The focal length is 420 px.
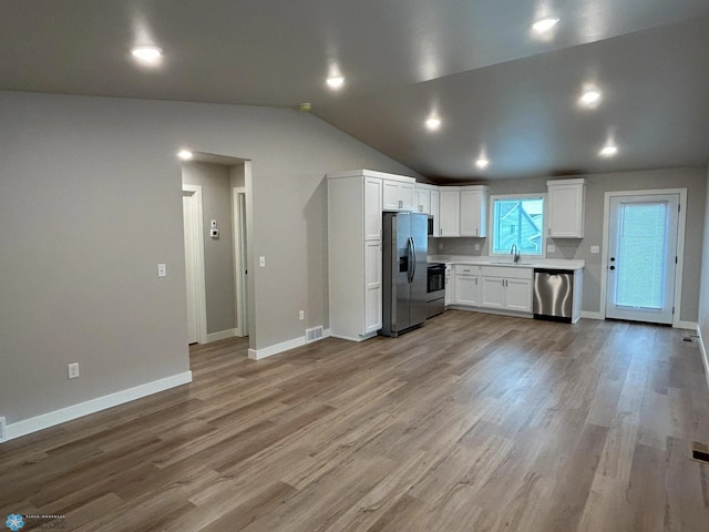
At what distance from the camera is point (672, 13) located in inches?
96.0

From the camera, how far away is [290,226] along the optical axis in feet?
17.4

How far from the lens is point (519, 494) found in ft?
7.94

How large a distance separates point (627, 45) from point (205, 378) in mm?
4831

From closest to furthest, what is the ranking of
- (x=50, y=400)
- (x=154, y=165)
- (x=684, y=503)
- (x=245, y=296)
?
(x=684, y=503), (x=50, y=400), (x=154, y=165), (x=245, y=296)

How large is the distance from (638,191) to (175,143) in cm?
663

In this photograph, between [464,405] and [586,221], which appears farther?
[586,221]

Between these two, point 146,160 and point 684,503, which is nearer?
point 684,503

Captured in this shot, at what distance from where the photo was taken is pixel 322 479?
2.59 meters

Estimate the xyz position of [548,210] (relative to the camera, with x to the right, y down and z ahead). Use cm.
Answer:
(333, -96, 718)

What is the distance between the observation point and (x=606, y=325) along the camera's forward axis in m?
6.59

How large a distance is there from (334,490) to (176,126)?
348 cm

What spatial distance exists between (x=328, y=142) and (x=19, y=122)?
11.5ft

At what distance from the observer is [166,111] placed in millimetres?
3969

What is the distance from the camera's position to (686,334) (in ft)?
19.6

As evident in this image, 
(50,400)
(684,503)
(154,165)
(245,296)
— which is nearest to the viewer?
(684,503)

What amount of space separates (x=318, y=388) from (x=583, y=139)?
181 inches

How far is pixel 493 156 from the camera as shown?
257 inches

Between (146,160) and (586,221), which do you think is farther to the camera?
(586,221)

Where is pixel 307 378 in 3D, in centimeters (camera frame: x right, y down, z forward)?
(-48, 116, 432)

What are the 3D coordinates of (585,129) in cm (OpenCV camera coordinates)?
(284, -168, 516)

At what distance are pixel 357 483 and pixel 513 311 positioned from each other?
5.51 metres

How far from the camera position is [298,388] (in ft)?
13.3
